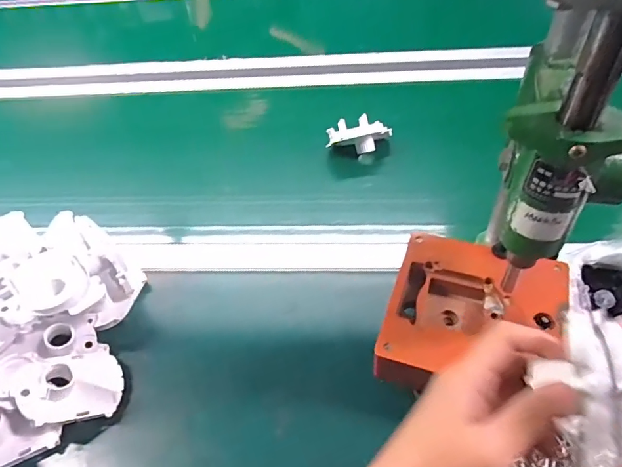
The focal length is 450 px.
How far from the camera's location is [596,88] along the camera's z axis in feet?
0.775

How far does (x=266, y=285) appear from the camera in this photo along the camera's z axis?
1.760ft

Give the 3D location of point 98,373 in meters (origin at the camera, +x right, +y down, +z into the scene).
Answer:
(-0.209, 0.137, 0.444)

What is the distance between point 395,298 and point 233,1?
1361 mm

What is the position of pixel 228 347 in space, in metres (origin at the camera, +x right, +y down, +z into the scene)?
(-0.088, 0.121, 0.483)

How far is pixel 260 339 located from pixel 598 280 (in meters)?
0.356

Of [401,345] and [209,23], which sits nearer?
[401,345]

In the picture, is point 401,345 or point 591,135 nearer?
point 591,135

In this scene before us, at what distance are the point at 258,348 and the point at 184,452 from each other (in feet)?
0.387

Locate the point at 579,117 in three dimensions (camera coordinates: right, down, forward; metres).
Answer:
(0.148, -0.064, 0.250)

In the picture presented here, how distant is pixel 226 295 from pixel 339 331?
150 millimetres

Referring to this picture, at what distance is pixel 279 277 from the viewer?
54.4cm

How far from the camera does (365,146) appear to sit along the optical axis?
673 millimetres

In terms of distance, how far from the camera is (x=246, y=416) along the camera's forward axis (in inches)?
16.89

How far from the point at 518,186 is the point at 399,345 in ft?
0.552

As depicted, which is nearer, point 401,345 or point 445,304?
point 401,345

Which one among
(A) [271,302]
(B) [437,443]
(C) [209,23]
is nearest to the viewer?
(B) [437,443]

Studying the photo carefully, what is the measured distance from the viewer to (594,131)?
0.252 m

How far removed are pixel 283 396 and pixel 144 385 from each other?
141mm

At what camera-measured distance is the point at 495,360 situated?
24.5cm

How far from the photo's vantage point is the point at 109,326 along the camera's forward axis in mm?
497

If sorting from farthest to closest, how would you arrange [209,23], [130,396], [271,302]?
[209,23], [271,302], [130,396]

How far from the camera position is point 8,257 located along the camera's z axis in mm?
502
